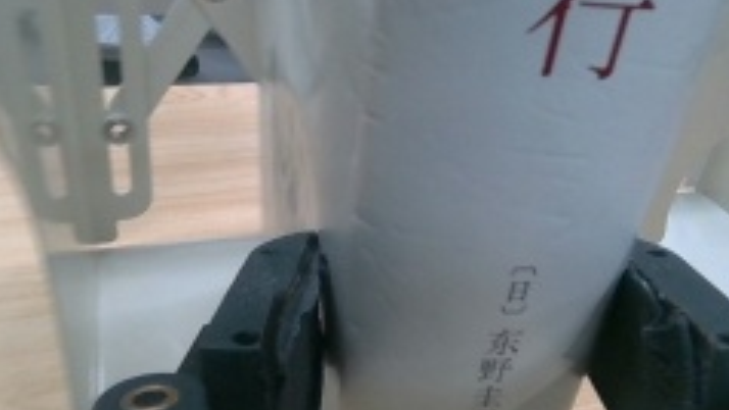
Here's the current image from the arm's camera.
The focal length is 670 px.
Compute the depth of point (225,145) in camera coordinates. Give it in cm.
About 35.2 cm from the camera.
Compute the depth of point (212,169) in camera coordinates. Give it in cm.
About 32.8 cm from the camera.
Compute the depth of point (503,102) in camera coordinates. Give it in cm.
About 6.5 cm from the camera.
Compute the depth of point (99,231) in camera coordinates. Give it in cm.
About 25.4 cm from the camera.
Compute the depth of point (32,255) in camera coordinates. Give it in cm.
About 25.4 cm from the camera.
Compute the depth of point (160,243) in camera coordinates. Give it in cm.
About 27.1 cm from the camera.
